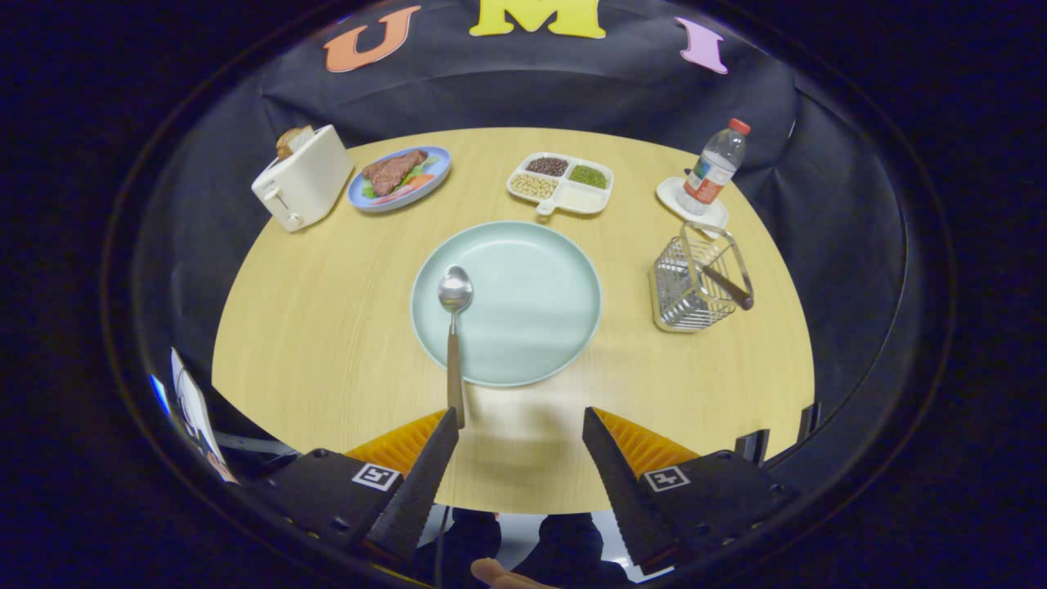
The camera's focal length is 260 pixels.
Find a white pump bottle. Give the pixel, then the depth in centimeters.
not in the image
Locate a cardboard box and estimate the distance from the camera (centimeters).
not visible
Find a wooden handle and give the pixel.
(727, 287)
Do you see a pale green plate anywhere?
yes
